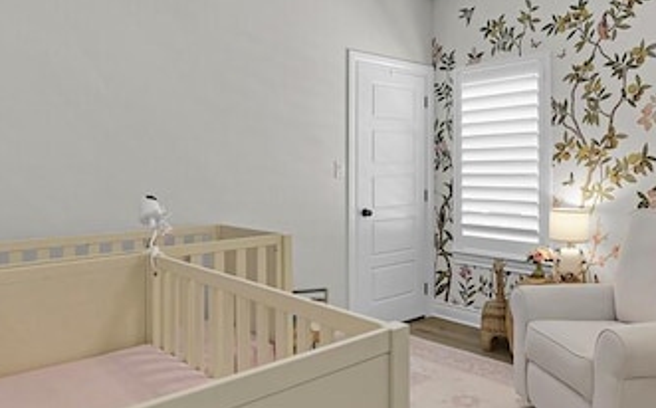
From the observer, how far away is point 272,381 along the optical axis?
91 centimetres

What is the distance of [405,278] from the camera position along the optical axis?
419 centimetres

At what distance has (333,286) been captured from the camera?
3814mm

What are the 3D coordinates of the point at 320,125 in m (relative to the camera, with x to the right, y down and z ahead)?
(-0.02, -0.51, 3.72)

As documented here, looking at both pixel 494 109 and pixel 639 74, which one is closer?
pixel 639 74

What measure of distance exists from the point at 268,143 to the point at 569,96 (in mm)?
1920

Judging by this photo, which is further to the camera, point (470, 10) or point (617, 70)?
point (470, 10)

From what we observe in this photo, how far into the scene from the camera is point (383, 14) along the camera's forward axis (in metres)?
4.00

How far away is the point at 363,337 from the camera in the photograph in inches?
40.9

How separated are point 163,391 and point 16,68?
5.90 feet

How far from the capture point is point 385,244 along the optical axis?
4068 millimetres

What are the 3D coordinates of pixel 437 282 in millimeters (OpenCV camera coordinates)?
(881, 621, 4282)

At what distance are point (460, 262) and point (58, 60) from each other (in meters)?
2.74

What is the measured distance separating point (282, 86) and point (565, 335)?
7.44ft

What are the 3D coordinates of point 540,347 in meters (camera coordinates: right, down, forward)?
(0.92, 0.62, 2.25)

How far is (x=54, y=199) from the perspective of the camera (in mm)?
2849

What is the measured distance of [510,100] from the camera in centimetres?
370

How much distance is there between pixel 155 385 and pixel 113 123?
1.67 meters

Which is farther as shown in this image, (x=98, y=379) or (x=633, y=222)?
(x=633, y=222)

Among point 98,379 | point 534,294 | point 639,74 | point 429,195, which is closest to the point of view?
point 98,379

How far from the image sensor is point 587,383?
1923 millimetres

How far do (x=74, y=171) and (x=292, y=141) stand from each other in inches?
47.9

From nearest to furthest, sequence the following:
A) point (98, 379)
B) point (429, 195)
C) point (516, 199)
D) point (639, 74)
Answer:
point (98, 379) < point (639, 74) < point (516, 199) < point (429, 195)
